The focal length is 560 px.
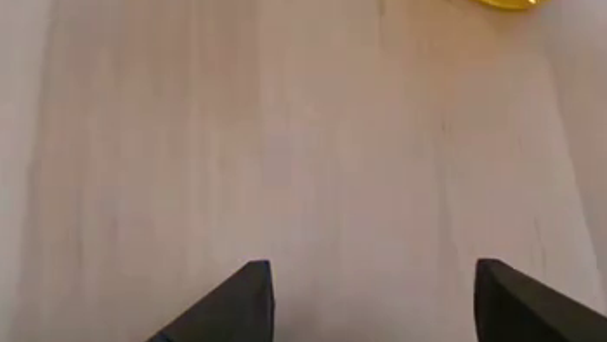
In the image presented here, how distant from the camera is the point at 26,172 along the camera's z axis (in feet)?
0.36

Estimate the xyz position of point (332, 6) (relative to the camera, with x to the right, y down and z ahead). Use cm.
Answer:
(0.8, -4.4, 15.4)

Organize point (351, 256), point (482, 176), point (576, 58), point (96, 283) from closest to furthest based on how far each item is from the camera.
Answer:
point (96, 283), point (351, 256), point (482, 176), point (576, 58)

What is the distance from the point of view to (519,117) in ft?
0.53

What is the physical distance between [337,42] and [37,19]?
0.07m

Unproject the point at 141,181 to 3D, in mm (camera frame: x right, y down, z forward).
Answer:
(-33, 2, 116)

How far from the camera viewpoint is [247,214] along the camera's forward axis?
0.12 metres

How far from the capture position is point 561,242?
0.486 feet

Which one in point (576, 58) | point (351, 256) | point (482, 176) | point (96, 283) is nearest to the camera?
point (96, 283)

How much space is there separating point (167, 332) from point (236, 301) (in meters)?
0.01

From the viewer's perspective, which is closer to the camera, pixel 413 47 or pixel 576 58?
pixel 413 47

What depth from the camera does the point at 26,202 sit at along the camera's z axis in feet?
0.35

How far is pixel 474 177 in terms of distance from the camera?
0.15 meters

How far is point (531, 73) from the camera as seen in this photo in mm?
171

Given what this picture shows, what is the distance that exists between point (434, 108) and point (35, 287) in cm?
10.4

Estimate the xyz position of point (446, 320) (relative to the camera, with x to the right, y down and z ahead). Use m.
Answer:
(0.033, 0.034, 0.127)

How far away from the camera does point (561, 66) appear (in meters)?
0.18

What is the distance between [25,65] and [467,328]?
112mm

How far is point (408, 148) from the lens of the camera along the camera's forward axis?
14.3cm

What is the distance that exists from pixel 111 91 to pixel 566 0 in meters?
0.15

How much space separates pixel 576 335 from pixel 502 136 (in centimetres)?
9.2

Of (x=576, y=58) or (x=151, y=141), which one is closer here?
(x=151, y=141)
